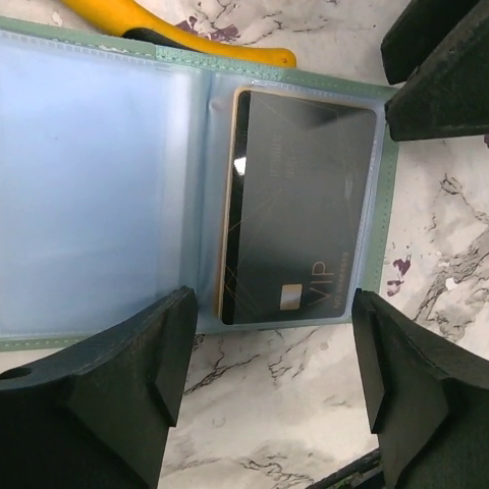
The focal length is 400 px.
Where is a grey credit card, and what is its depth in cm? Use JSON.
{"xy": [303, 150], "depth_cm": 14.3}
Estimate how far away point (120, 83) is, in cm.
12.1
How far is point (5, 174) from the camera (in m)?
0.117
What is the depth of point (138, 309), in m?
0.144
